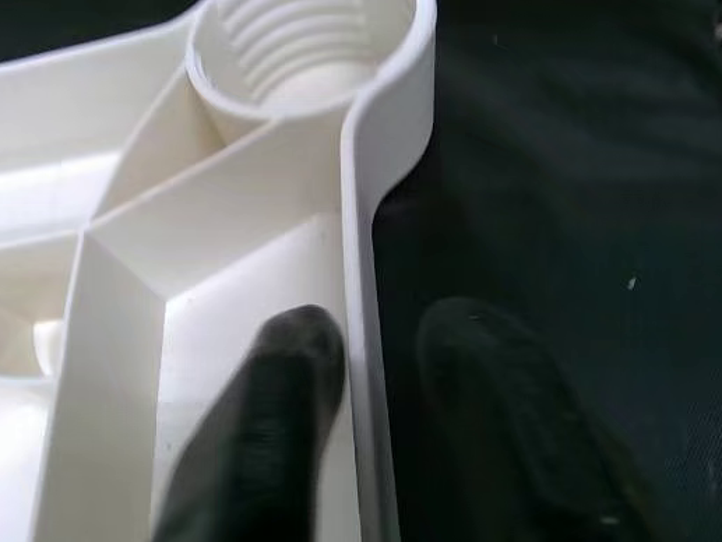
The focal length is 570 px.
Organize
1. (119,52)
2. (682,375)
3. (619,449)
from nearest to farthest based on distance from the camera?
(619,449)
(682,375)
(119,52)

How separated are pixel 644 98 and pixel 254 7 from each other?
0.105 m

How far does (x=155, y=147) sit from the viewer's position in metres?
0.146

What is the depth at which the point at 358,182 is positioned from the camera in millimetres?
134

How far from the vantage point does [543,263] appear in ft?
0.437

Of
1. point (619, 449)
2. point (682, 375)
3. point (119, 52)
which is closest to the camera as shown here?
point (619, 449)

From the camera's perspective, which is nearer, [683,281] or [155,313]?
[683,281]

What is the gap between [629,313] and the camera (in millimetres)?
125

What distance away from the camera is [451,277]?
0.134 meters

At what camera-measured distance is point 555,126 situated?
0.495ft

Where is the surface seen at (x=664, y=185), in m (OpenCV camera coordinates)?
(0.072, -0.020, 0.138)

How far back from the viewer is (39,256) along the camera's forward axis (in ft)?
0.447

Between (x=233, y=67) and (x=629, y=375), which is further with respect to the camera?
(x=233, y=67)

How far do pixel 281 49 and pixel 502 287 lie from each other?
90 mm

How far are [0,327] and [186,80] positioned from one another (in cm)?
8.0

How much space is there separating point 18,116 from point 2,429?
0.302 feet

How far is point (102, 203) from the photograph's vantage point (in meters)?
0.152

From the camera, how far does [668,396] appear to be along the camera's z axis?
115 mm

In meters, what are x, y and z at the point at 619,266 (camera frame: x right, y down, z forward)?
(0.058, -0.001, 0.130)

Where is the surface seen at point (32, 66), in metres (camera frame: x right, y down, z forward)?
(-0.094, -0.059, 0.160)

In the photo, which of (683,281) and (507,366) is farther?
(683,281)

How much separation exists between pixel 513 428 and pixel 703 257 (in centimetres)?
8.9
